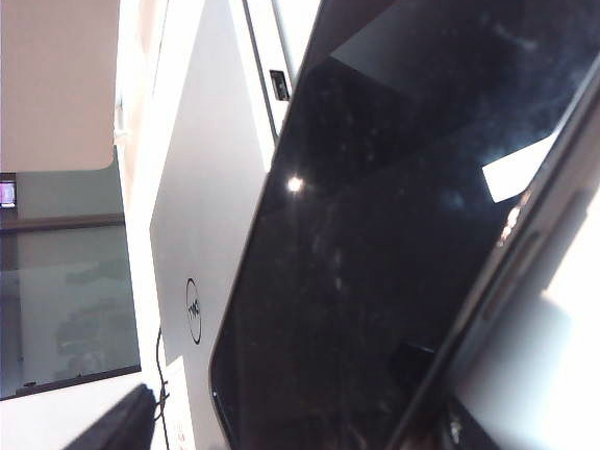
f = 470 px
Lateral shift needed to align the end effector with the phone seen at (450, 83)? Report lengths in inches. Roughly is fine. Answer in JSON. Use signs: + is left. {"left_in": -1}
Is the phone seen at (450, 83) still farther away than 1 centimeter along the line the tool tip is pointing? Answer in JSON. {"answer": true}
